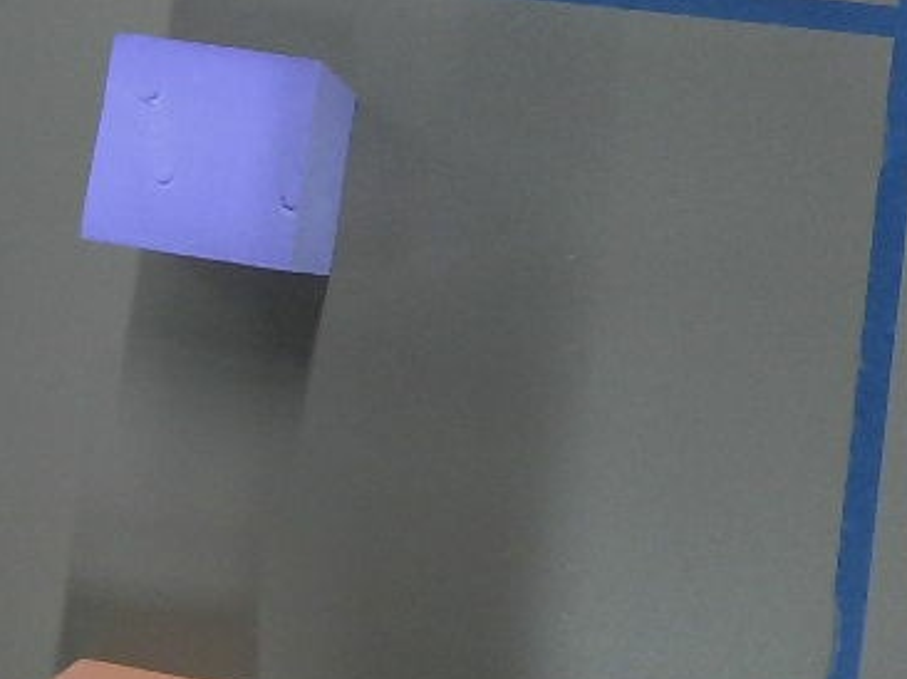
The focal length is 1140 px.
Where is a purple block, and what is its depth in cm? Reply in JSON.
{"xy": [224, 140], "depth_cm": 32.0}
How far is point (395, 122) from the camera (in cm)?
37.7
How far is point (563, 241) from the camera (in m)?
0.368
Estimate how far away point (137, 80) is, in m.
0.325
